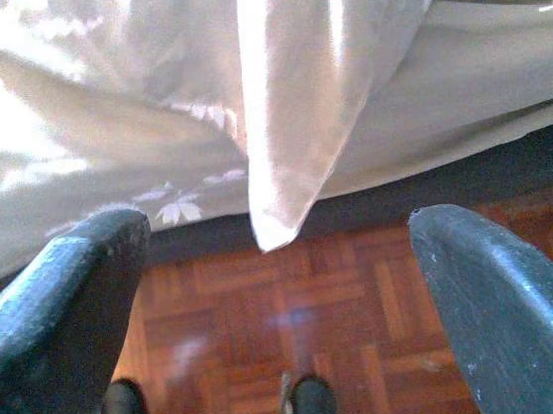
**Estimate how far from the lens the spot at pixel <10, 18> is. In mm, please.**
237 millimeters.

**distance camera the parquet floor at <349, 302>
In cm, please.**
69.6 centimeters.

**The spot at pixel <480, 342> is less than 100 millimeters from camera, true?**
Yes.

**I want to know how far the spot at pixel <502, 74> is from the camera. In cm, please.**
32.0 centimeters.

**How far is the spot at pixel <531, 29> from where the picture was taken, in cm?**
29.3 centimeters.

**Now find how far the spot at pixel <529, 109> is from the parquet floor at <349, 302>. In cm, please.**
42.1 centimeters.

